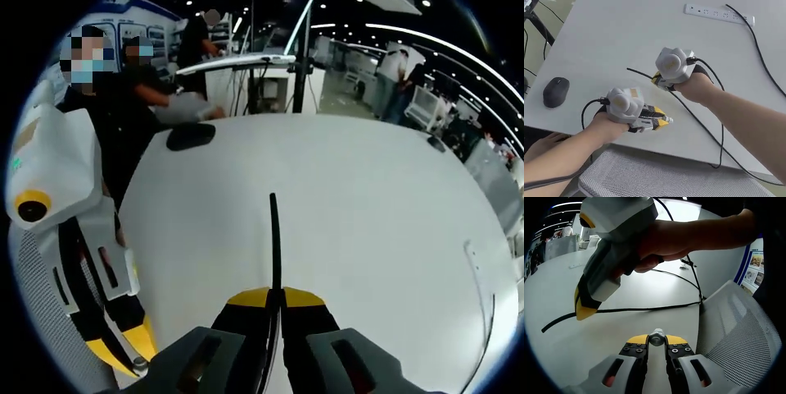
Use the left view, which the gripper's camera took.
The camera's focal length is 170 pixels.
(1) Say how far the point at (204, 240) is from the point at (358, 273).
1: 30.5 cm
2: 9.3 cm
3: 16.9 cm
4: 5.2 cm
Solution: 3: 16.9 cm
(2) the camera and the table at (213, 164) more than 10 cm apart?
1: No
2: Yes
Solution: 2: Yes
(3) how far is the table at (213, 164) from the point at (284, 216) in real life
1: 38.8 cm
2: 23.3 cm
3: 14.0 cm
4: 64.4 cm
Solution: 3: 14.0 cm
